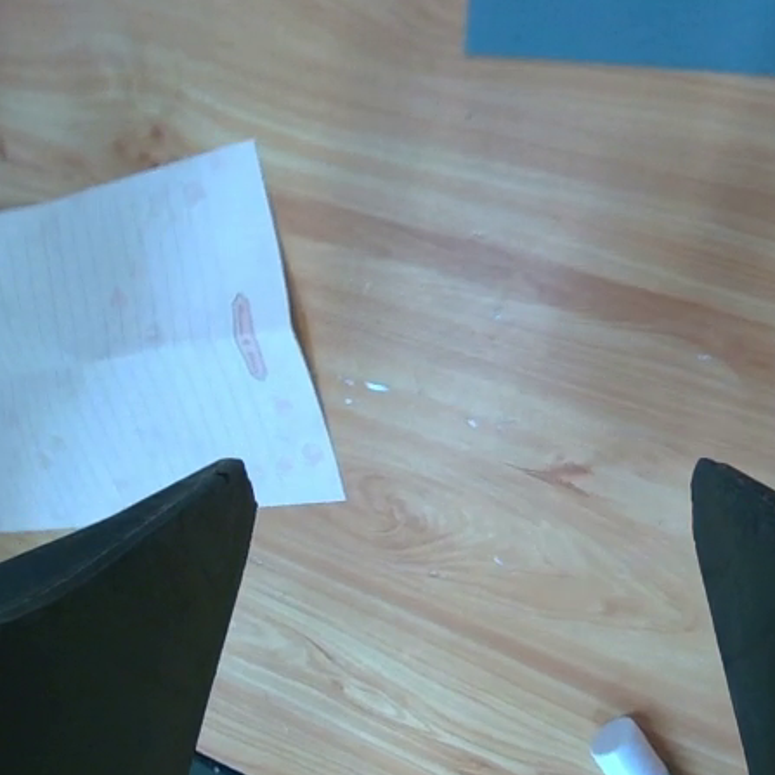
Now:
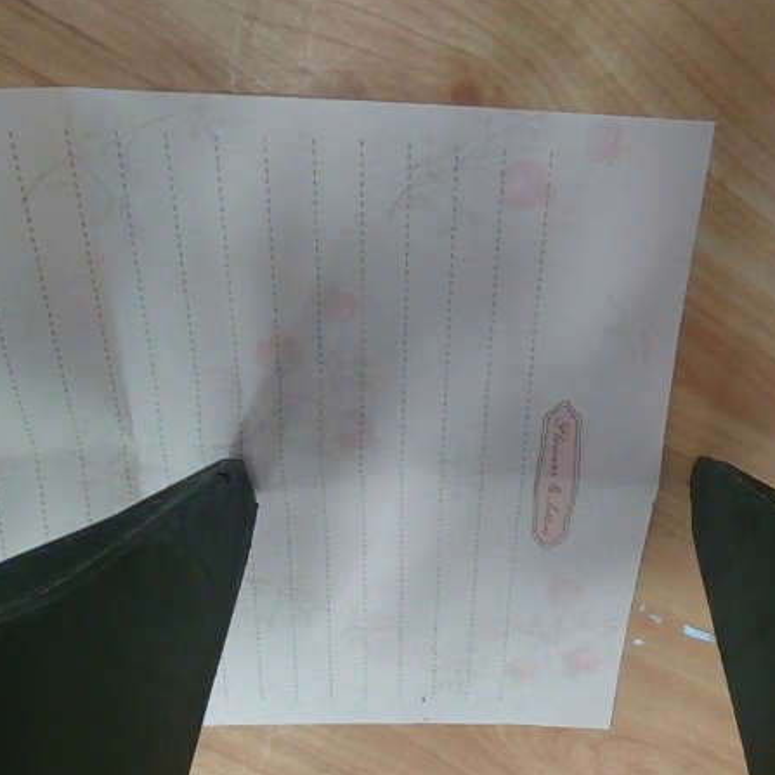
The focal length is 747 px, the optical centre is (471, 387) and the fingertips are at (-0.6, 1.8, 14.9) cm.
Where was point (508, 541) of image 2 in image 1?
[242, 382]
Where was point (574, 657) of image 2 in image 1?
[307, 451]
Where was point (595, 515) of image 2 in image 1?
[273, 352]
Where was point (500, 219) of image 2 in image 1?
[189, 211]
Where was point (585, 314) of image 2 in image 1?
[232, 242]
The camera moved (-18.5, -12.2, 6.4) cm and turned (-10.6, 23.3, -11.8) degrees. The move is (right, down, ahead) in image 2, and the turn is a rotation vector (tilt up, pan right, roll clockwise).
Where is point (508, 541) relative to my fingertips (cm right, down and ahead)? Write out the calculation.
Same point in image 1: (242, 382)
Lens distortion: small
Without the rotation = (242, 382) rotated by (10.6, -23.3, 11.8) degrees = (-151, 123)
Parallax in x = -151 - 508 = -659 px
Pixels from centre = -151 - 471 = -622 px
Depth = (focal length * move right - pixels from centre * move ahead) / parallax = (747 * (-18.5) - (-622) * 6.4) / (-659) = (-13819.5 - (-3980.8)) / (-659) = -9838.7 / (-659) = 14.9 cm
Right of the camera = (x - centre x) * depth / focal length = (508 - 471) * 14.9 / 747 = 0.7 cm
Down from the camera = (y - centre y) * depth / focal length = (541 - 387) * 14.9 / 747 = 3.1 cm
From the fingertips = (right, down, depth) - fingertips = (0.7, 3.1, 14.9) - (-0.6, 1.8, 14.9) = (1.3, 1.3, 0.0) cm
Between the fingers? yes
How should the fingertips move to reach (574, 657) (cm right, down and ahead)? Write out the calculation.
Same point in image 1: (307, 451)
Lens distortion: small
Without the rotation = (307, 451) rotated by (10.6, -23.3, 11.8) degrees = (-63, 232)
Parallax in x = -63 - 574 = -637 px
Pixels from centre = -63 - 471 = -534 px
Depth = (focal length * move right - pixels from centre * move ahead) / parallax = (747 * (-18.5) - (-534) * 6.4) / (-637) = (-13819.5 - (-3417.6)) / (-637) = -10401.9 / (-637) = 16.3 cm
Right of the camera = (x - centre x) * depth / focal length = (574 - 471) * 16.3 / 747 = 2.2 cm
Down from the camera = (y - centre y) * depth / focal length = (657 - 387) * 16.3 / 747 = 5.9 cm
From the fingertips = (right, down, depth) - fingertips = (2.2, 5.9, 16.3) - (-0.6, 1.8, 14.9) = (2.8, 4.1, 1.4) cm
Between the fingers? no
